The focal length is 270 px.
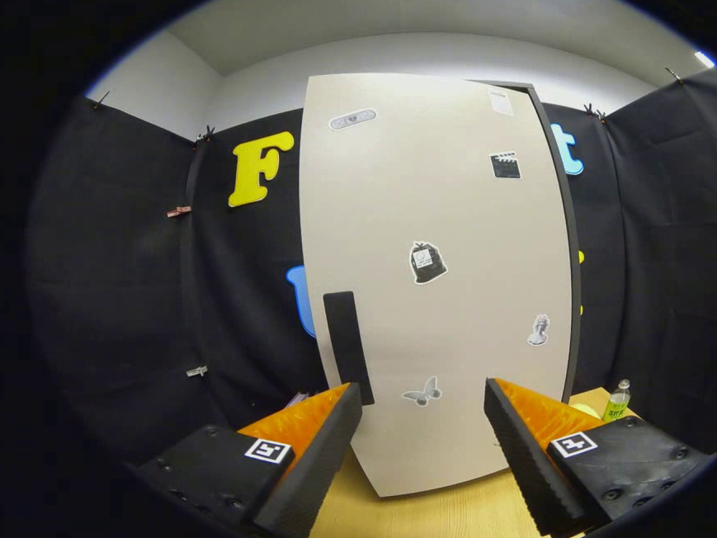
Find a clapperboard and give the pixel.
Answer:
[507,165]

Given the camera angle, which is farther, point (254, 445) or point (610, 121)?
point (610, 121)

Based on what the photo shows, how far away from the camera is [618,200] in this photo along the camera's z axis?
0.634 m

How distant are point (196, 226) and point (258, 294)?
0.372 metres

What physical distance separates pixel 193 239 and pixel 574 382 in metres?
1.564

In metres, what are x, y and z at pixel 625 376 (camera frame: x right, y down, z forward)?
(1.000, 0.504, 0.577)

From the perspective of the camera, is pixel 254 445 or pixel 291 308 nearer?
pixel 254 445

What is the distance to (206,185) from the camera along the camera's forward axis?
0.843 metres

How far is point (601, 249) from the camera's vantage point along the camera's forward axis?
672 millimetres

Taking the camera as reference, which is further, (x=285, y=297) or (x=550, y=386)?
(x=285, y=297)

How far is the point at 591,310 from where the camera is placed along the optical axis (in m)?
0.694

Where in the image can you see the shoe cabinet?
[431,212]

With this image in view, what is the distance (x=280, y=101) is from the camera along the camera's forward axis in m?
0.827

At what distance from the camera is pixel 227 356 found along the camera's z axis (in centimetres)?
83.5

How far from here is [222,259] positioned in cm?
83.7

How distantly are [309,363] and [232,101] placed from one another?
1.239 m

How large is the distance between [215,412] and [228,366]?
0.248 m

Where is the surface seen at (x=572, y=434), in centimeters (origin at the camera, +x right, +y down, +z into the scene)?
(7.1, 7.0, 5.5)

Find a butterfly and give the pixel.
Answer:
[423,395]

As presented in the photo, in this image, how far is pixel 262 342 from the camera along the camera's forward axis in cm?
84.1
